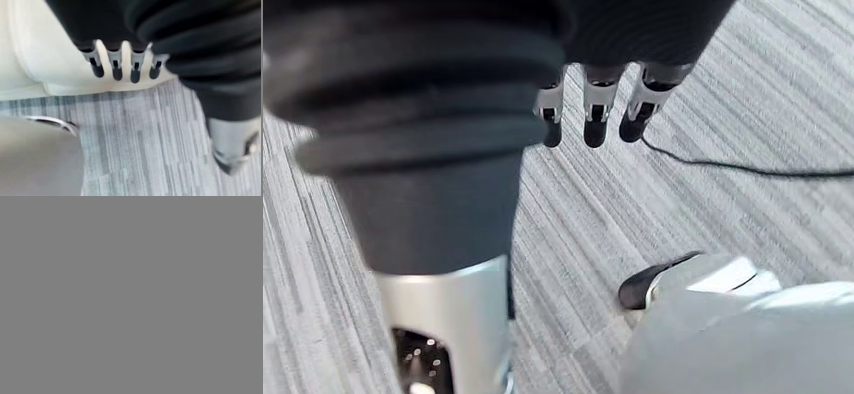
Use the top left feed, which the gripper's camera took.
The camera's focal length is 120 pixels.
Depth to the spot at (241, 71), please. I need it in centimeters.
~8cm
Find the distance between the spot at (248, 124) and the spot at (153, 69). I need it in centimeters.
~13cm
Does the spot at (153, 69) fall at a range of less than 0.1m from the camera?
no
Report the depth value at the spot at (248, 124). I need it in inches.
~4in
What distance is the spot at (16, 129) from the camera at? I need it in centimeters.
~14cm
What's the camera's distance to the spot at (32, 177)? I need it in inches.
~5in
